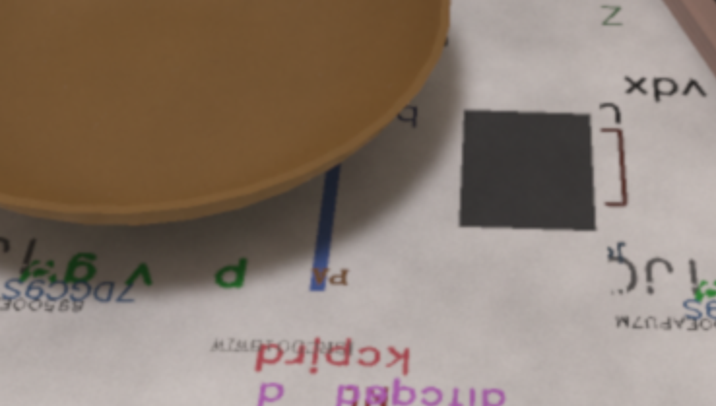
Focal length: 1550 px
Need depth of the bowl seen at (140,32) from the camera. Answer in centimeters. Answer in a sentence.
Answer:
The depth of the bowl seen at (140,32) is 52.7 centimeters.
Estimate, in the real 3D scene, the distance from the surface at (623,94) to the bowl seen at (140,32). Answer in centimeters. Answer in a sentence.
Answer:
The distance of the surface at (623,94) from the bowl seen at (140,32) is about 16.2 centimeters.
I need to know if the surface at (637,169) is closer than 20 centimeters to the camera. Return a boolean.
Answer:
False
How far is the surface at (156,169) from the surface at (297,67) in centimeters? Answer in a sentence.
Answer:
Measured point to point, the surface at (156,169) and the surface at (297,67) are 6.3 centimeters apart.
